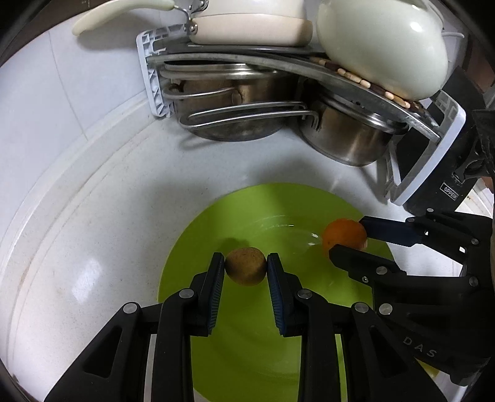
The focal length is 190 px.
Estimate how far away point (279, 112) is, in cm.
18.8
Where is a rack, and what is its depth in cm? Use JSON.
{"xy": [155, 80], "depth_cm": 21.8}
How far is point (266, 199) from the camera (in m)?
0.183
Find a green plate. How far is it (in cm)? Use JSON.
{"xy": [198, 244], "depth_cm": 15.6}
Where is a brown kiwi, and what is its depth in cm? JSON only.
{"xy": [245, 267], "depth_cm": 11.1}
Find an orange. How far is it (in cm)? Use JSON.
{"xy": [344, 235], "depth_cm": 12.9}
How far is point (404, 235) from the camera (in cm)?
10.4
